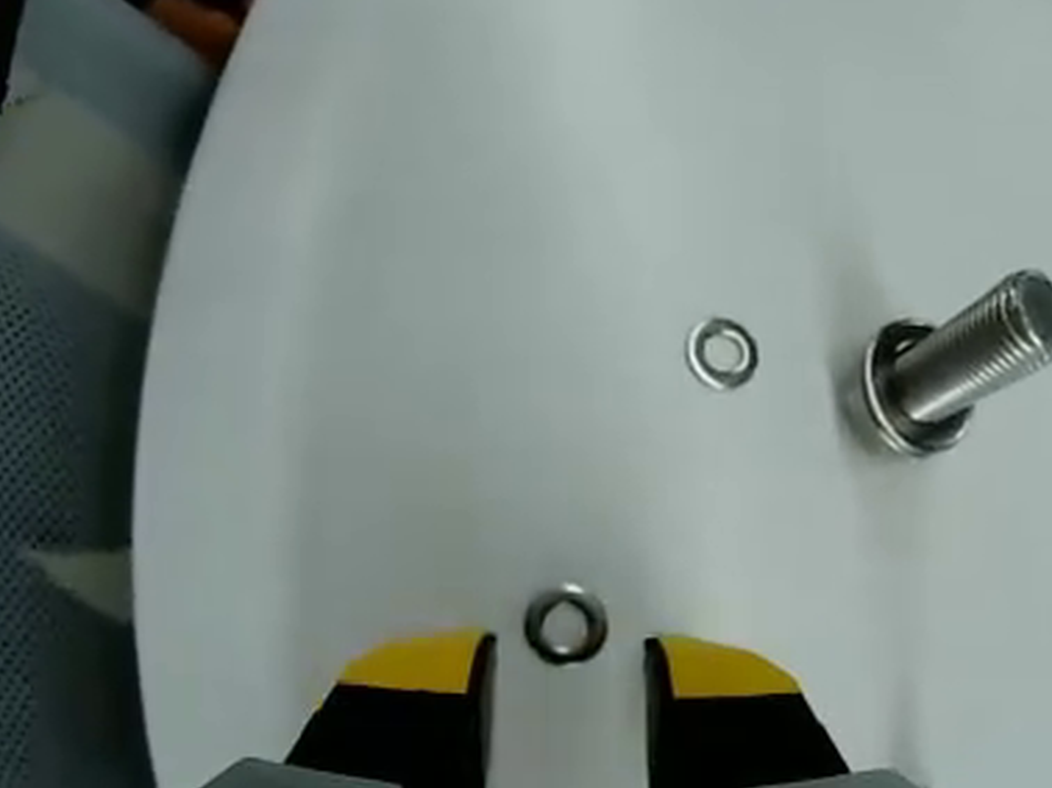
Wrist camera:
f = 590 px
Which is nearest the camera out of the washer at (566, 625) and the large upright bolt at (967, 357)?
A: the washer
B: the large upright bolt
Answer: B
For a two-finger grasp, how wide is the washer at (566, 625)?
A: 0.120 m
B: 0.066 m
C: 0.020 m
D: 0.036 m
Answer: C
